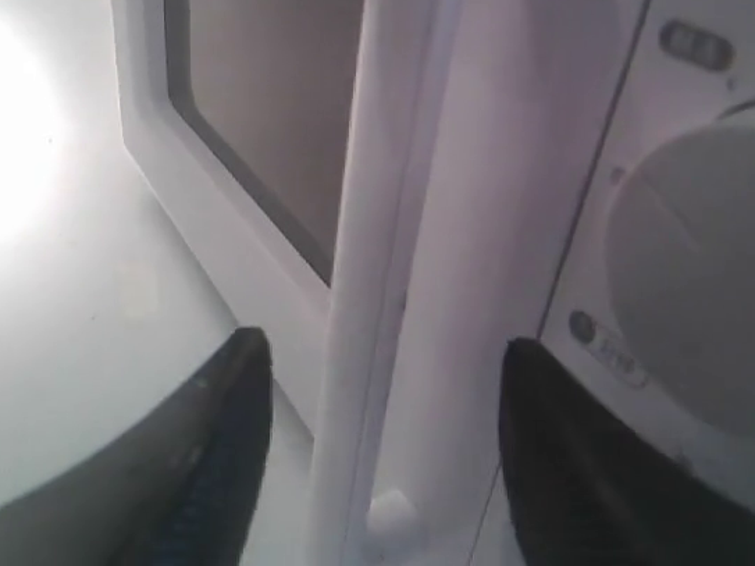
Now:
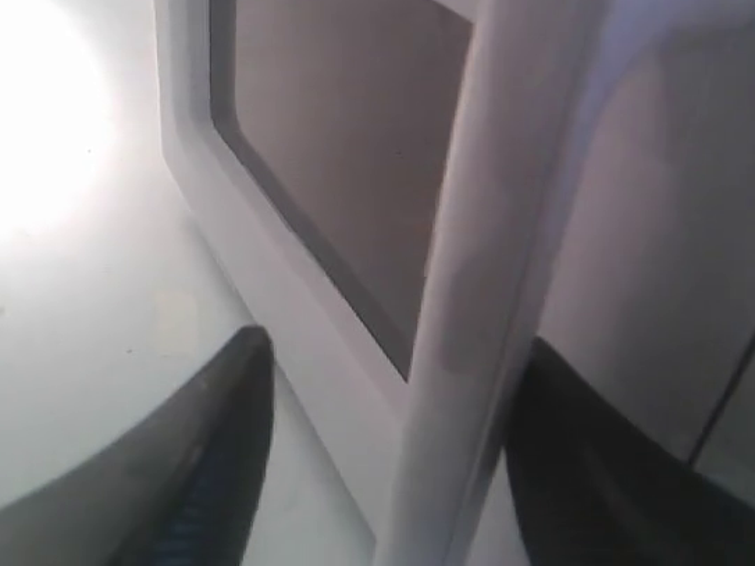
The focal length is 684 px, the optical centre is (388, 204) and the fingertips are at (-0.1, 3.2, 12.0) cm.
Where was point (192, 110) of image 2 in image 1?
[151, 92]
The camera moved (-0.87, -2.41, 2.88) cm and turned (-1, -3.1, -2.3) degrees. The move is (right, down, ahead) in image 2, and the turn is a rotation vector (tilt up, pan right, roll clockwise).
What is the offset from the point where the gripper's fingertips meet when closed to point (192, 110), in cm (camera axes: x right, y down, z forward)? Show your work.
In image 1: (151, 92)
Lens distortion: small
Without the rotation = (151, 92) rotated by (1, 3.1, 2.3) degrees = (196, 73)
Shift in y = 73 − 110 = -37 px
Pixels from centre = 73 − 204 = -131 px
Depth = (focal length × move down − pixels from centre × move ahead) ÷ shift = (684 × (-2.41) − (-131) × 2.88) ÷ (-37) = (-1648.44 − (-377.28)) ÷ (-37) = -1271.16 ÷ (-37) = 34.4 cm
Right of the camera = (x − centre x) × depth ÷ focal length = (192 − 388) × 34.4 ÷ 684 = -9.9 cm
Down from the camera = (y − centre y) × depth ÷ focal length = (110 − 204) × 34.4 ÷ 684 = -4.7 cm
Offset = (right, down, depth) − fingertips = (-9.9, -4.7, 34.4) − (-0.1, 3.2, 12.0) = (-9.8, -7.9, 22.4) cm
Would the fingertips close on that exact spot? no
